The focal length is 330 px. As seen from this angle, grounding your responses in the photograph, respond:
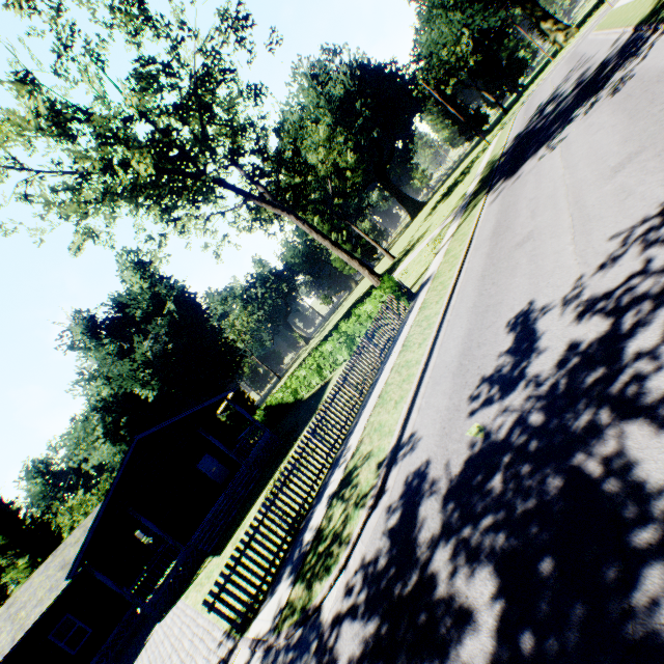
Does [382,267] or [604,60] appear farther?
[382,267]

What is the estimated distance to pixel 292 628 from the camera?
6.13 m

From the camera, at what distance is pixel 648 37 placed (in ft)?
46.6

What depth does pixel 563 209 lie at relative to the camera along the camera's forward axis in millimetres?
9203

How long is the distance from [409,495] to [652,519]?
3.75 meters

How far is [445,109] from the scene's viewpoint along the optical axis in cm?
6800

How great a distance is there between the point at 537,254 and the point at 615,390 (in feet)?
18.3

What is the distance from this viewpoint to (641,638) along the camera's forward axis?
2.49 meters

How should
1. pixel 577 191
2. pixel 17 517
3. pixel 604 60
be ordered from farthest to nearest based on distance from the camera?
pixel 17 517
pixel 604 60
pixel 577 191

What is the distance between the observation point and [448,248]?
1842cm

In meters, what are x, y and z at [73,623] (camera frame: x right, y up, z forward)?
(-18.38, -20.67, 23.58)

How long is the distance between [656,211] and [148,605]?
2226cm

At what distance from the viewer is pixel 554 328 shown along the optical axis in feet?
19.4

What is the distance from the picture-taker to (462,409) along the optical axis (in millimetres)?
6621

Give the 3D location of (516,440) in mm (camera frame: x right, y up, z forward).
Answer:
(2704, -1592, 4875)

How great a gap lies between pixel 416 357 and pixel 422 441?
394 cm

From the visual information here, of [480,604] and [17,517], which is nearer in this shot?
[480,604]

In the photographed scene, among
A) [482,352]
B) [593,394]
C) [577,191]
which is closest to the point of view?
[593,394]

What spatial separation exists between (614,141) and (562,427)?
978cm

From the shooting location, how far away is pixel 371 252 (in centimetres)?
7188

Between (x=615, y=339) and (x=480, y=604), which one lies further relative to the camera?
(x=615, y=339)

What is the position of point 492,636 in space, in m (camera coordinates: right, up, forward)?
(1.61, -3.06, 3.34)

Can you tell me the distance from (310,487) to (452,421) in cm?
535
